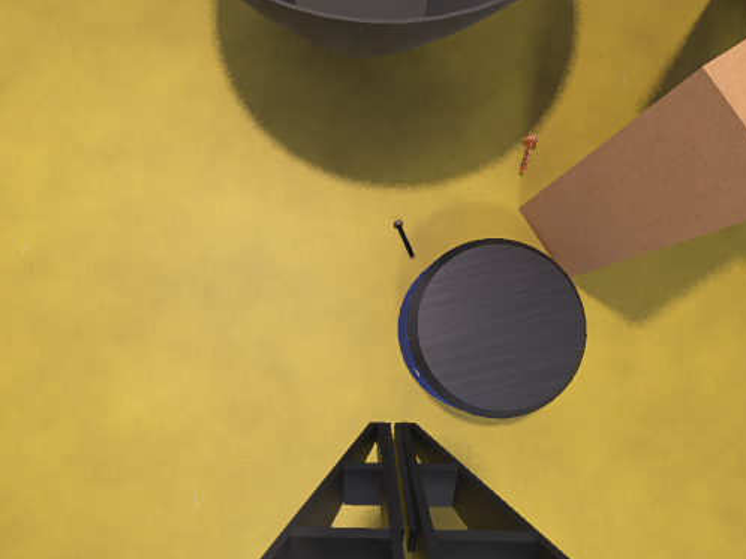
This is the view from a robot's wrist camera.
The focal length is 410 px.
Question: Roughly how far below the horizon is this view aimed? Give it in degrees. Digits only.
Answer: 78

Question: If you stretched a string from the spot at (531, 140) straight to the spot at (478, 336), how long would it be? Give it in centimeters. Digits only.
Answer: 12

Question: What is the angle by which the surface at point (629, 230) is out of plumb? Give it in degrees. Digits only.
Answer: 0

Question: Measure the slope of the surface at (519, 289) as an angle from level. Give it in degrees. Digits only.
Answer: 0

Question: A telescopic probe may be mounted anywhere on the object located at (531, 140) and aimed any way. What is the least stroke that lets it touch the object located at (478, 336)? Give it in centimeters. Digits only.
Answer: 5

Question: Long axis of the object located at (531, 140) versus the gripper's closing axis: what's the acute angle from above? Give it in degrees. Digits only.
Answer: 74

